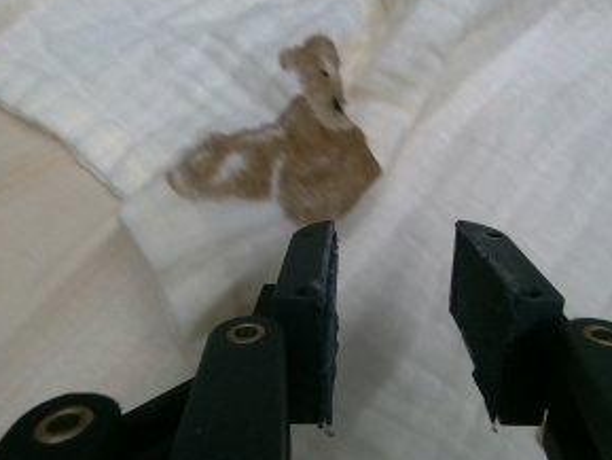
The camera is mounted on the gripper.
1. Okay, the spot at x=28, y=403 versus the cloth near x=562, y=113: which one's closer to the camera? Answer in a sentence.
Weighing the spot at x=28, y=403 against the cloth near x=562, y=113 for camera distance, the nearer is the spot at x=28, y=403.
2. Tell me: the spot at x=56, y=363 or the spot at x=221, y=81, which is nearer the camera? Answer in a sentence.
Of the spot at x=56, y=363 and the spot at x=221, y=81, the camera is closer to the spot at x=56, y=363.
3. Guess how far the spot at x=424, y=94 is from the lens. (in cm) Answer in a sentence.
Measured from the camera, the spot at x=424, y=94 is 16.8 centimetres away.
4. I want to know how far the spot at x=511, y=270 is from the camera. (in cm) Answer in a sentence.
The range from the camera to the spot at x=511, y=270 is 7.8 centimetres.
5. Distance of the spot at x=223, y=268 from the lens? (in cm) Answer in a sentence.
From the lens, the spot at x=223, y=268 is about 12.6 centimetres away.
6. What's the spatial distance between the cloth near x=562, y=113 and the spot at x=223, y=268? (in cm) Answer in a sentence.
From the cloth near x=562, y=113 to the spot at x=223, y=268 it is 13.7 centimetres.
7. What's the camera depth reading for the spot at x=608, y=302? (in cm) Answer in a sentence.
The distance from the camera to the spot at x=608, y=302 is 13.6 centimetres.
